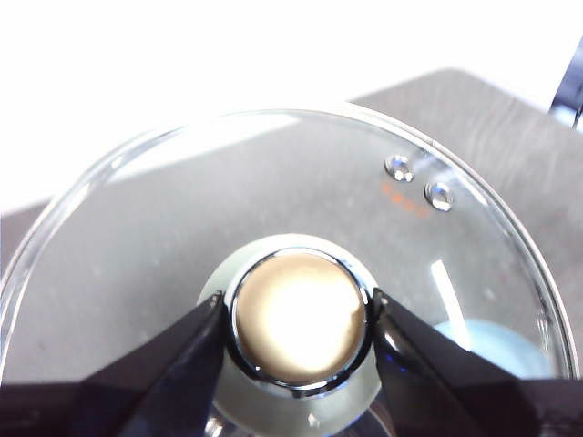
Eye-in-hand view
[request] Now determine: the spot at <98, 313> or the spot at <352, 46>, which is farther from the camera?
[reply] The spot at <352, 46>.
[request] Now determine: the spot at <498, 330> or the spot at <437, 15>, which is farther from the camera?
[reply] The spot at <437, 15>.
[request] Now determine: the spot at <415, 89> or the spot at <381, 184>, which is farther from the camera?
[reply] The spot at <415, 89>.
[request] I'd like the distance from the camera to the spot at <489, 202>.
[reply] ~25.4 cm.
